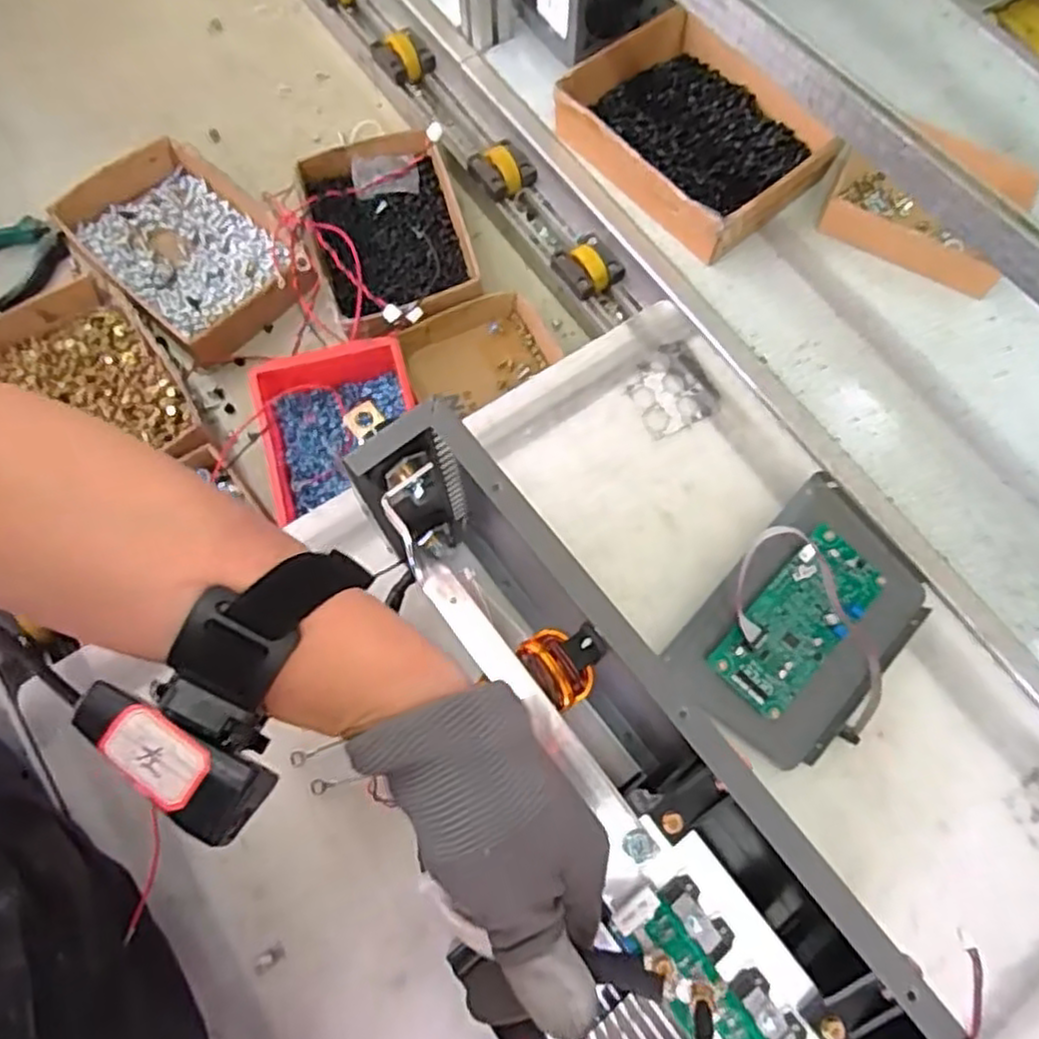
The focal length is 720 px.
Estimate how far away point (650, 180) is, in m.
0.674
